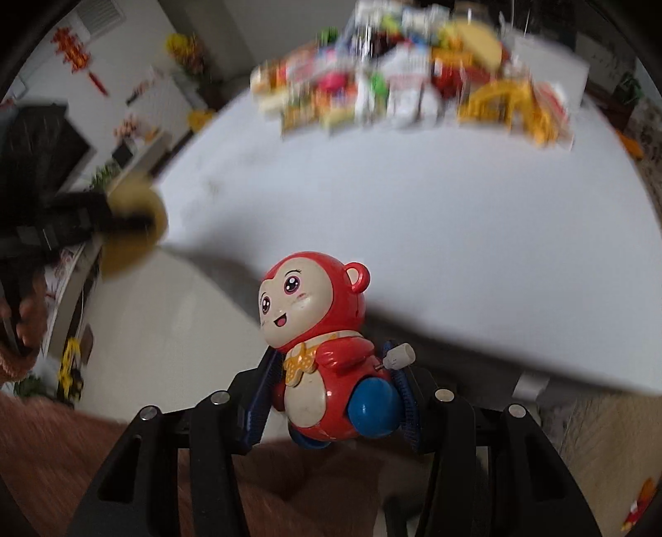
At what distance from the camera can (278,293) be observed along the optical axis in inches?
3.75

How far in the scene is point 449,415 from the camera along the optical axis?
0.064m

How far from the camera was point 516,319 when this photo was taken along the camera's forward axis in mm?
135

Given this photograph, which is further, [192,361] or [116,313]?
[116,313]

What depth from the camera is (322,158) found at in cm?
24.0

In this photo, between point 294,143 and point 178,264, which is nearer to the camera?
point 294,143

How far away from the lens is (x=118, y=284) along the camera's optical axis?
1.497m

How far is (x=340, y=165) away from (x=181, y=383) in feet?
4.063

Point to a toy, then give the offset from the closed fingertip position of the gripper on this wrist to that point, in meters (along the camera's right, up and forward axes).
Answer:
(327,359), offset (-0.003, 0.012, -0.048)

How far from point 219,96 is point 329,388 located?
3.168 m

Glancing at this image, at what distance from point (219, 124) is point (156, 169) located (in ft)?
7.934

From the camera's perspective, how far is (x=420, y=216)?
0.603ft

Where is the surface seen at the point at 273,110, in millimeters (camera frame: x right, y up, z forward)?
(-91, 269, 311)

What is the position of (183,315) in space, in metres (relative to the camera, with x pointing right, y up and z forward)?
(-0.790, -0.152, 1.175)

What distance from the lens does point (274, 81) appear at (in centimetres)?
32.4

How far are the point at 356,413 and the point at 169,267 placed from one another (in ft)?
5.445

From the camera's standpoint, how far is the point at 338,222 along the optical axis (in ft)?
0.657

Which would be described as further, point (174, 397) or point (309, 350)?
point (174, 397)
